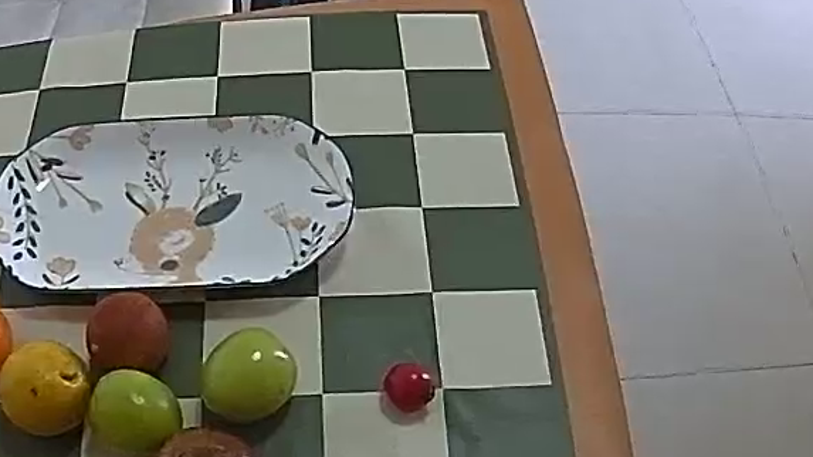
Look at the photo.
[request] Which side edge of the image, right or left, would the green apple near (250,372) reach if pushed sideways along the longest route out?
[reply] Right.
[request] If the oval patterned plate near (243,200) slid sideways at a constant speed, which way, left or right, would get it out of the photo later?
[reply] Right.
